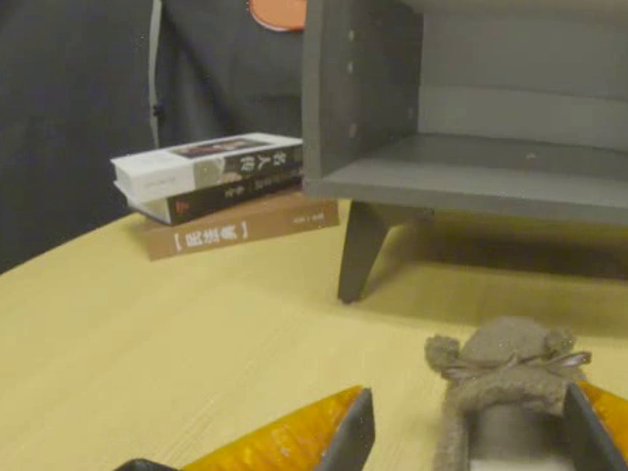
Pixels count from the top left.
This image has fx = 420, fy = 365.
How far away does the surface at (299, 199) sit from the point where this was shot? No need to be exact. approximately 23 in
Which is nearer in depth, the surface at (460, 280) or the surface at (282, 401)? the surface at (282, 401)
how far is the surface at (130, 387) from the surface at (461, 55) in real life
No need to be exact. approximately 22 in
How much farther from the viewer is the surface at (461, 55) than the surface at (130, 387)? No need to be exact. approximately 8 in
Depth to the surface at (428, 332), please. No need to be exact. approximately 13 in
